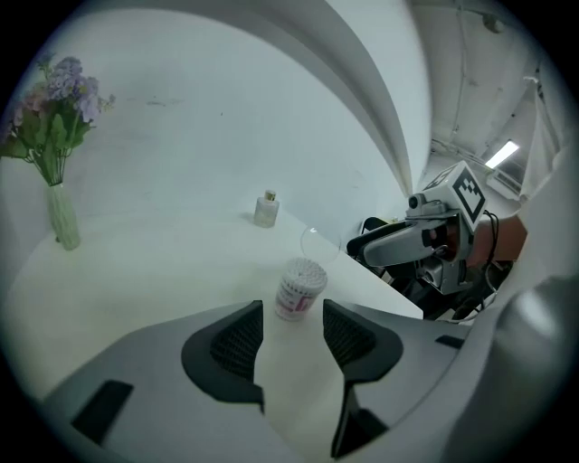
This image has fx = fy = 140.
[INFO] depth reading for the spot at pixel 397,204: 2181 millimeters
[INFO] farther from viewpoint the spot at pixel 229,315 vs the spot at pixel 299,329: the spot at pixel 299,329
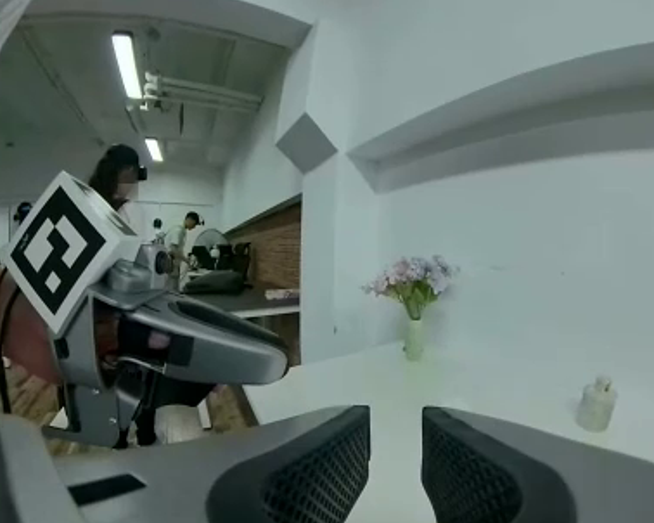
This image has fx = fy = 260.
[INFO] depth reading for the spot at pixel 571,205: 432 millimeters
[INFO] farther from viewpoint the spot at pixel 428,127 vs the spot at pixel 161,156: the spot at pixel 161,156
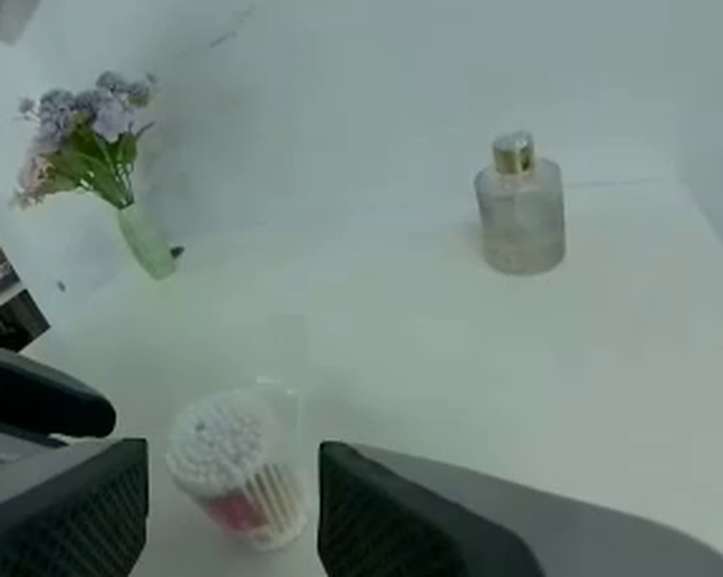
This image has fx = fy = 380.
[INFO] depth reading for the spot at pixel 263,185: 544 millimeters
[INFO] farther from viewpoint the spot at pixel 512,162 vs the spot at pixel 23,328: the spot at pixel 23,328
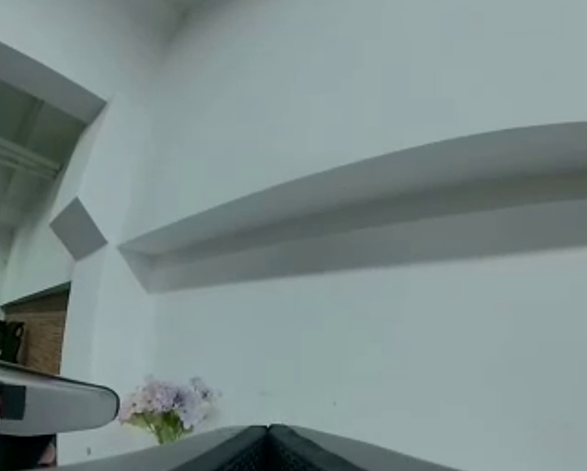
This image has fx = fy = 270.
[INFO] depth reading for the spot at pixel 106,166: 928 millimeters
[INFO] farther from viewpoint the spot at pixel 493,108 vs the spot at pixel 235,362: the spot at pixel 235,362
